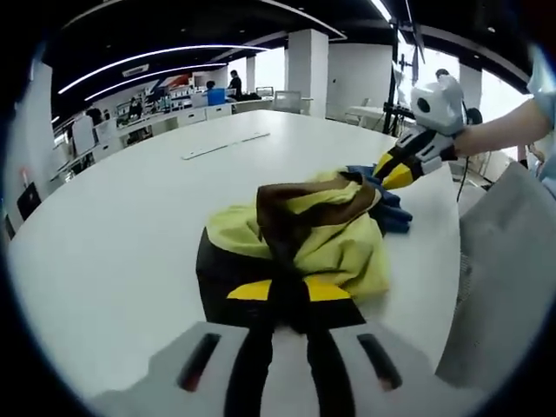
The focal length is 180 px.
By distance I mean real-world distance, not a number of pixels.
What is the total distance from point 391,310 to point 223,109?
2631mm

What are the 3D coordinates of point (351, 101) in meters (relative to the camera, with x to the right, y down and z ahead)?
(1.695, -2.689, 4.021)

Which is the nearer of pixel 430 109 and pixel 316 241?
pixel 316 241

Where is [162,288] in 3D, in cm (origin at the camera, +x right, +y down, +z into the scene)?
(-12.5, 8.6, 14.0)

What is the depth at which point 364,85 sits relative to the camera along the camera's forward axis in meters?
3.591

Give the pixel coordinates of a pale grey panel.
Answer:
(504,269)

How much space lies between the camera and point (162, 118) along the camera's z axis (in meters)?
1.783

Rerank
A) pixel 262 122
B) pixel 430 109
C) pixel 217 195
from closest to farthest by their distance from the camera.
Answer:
pixel 430 109 → pixel 217 195 → pixel 262 122

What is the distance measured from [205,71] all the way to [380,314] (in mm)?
7777

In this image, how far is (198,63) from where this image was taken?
15.338ft

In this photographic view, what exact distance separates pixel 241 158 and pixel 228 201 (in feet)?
0.555

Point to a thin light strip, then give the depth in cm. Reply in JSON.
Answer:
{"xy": [224, 145], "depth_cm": 47.9}

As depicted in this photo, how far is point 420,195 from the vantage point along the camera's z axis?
284 mm

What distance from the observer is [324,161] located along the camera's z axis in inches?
15.32

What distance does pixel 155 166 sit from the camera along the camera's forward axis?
0.393 m

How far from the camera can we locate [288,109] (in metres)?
2.679

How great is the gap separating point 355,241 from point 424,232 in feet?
0.545

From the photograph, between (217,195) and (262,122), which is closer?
(217,195)

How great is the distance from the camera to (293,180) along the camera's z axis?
31.9 centimetres
